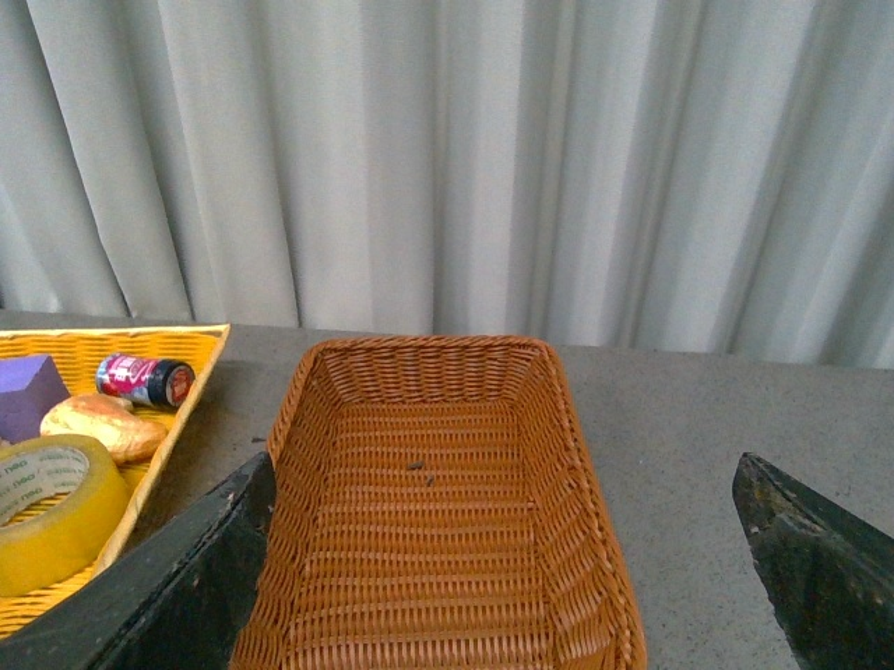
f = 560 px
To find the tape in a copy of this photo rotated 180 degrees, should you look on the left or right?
right

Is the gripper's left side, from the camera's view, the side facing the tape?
yes

